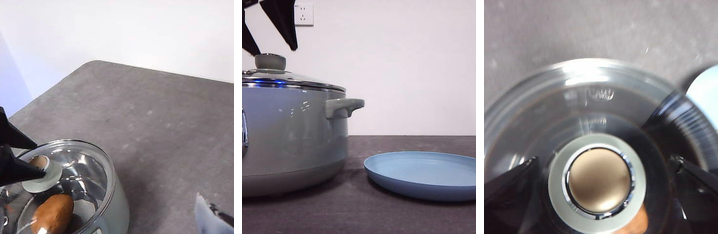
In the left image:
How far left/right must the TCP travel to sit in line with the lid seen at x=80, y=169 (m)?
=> 0.041 metres left
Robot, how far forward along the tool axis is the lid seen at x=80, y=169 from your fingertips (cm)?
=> 41.3 centimetres
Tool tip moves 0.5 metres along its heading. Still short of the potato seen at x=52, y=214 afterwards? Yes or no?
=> No
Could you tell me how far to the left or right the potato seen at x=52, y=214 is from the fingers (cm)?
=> 8.2 centimetres left
